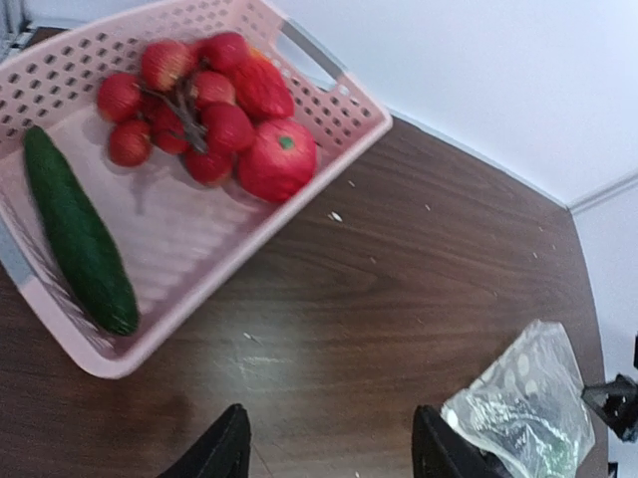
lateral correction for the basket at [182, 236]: left
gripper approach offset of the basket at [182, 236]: 0.157 metres
